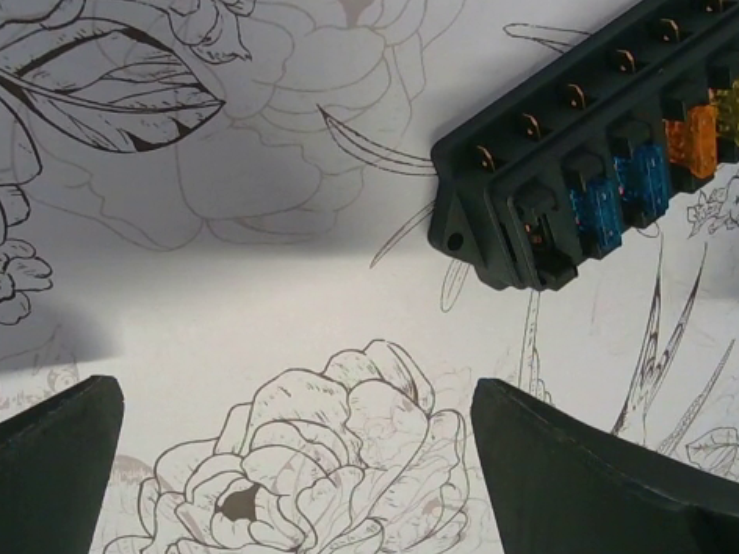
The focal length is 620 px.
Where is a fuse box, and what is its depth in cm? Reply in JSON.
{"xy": [583, 155], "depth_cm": 15.3}
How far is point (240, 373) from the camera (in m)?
0.180
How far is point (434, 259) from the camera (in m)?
0.187
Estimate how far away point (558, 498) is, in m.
0.100
